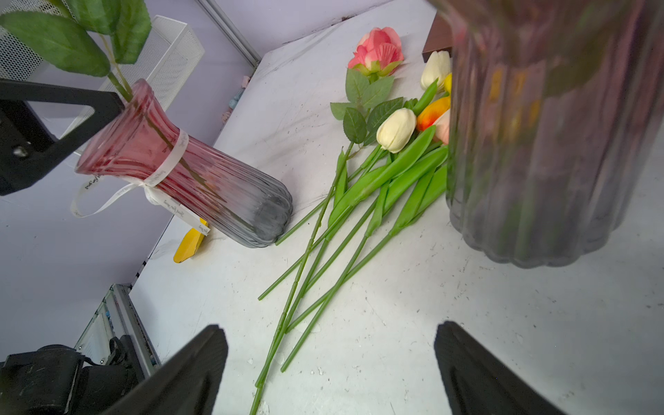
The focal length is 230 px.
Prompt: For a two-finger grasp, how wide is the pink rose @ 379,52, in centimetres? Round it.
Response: 7

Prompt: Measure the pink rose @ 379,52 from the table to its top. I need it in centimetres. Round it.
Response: 6

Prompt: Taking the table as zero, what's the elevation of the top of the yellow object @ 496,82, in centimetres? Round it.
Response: 16

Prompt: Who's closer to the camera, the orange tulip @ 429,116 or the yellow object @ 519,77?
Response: yellow object

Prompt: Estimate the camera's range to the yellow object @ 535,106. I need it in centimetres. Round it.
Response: 8

